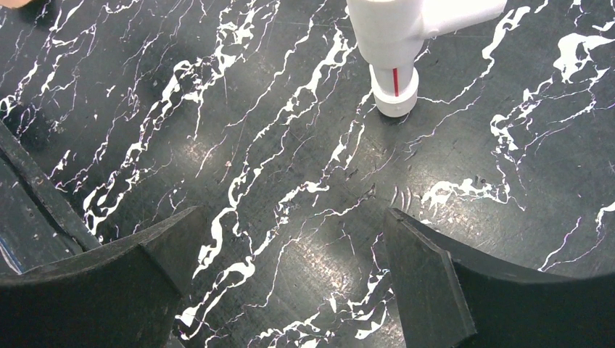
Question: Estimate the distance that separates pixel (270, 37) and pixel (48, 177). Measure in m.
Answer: Approx. 0.313 meters.

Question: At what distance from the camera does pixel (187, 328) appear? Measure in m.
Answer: Approx. 0.302 meters.

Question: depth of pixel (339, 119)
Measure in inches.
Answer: Approx. 11.3 inches.

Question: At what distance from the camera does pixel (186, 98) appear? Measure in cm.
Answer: Approx. 33.3 centimeters.

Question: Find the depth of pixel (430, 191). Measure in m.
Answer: Approx. 0.258 meters.

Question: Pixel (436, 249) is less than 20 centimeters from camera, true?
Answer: Yes.

